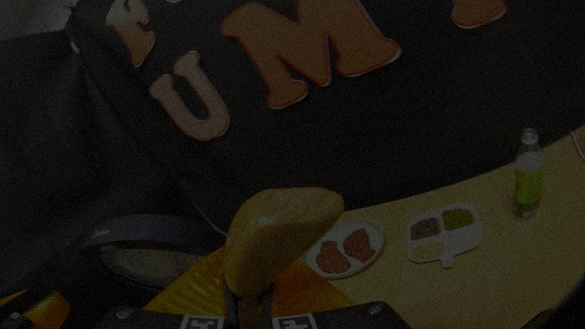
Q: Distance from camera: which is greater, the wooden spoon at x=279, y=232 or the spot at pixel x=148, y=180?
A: the spot at pixel x=148, y=180
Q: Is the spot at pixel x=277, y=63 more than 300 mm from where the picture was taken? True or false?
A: true
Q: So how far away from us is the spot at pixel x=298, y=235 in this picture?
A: 86 mm
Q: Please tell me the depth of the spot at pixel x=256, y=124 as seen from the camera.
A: 701 mm
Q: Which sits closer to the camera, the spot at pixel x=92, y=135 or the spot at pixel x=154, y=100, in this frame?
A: the spot at pixel x=154, y=100
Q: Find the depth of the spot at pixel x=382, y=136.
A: 635 mm
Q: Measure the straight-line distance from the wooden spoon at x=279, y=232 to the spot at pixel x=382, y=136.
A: 607 mm
